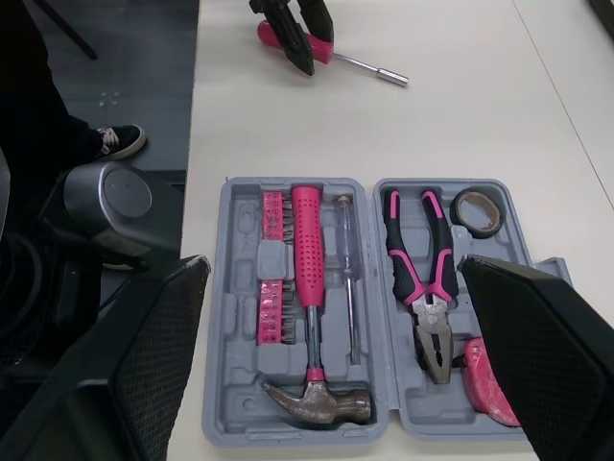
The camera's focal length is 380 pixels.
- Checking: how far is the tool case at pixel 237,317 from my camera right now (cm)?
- 27.8 cm
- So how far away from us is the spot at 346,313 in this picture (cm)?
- 27.7 cm
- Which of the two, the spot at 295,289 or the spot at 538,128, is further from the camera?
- the spot at 538,128
